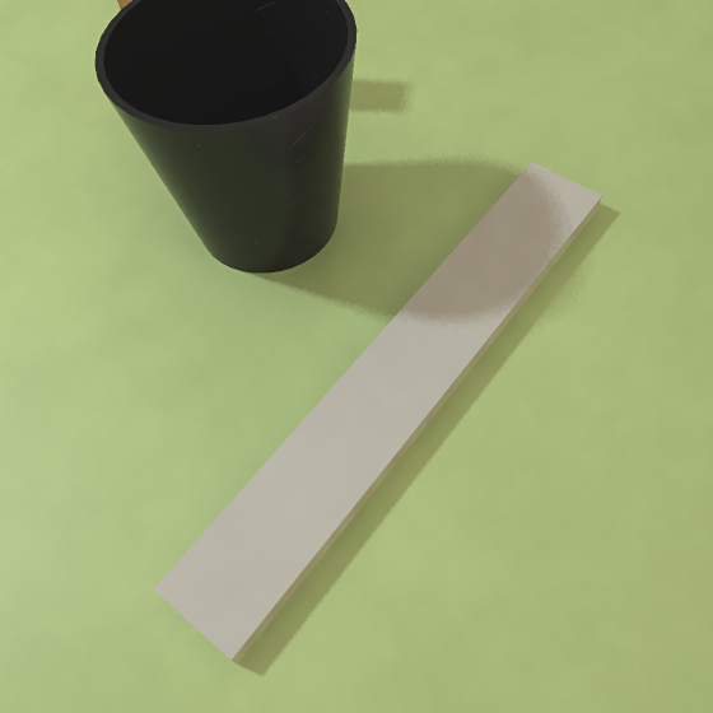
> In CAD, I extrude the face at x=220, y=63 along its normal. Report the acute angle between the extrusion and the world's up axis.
About 81°
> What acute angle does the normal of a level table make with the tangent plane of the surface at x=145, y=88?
About 9°
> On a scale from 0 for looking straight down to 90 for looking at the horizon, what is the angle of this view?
About 31°
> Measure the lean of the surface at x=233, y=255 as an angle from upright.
About 9°
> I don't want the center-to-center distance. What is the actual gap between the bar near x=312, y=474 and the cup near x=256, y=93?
About 49 mm
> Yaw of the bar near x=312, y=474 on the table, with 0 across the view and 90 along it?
About 52°
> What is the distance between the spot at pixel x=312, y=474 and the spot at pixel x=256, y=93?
About 166 mm
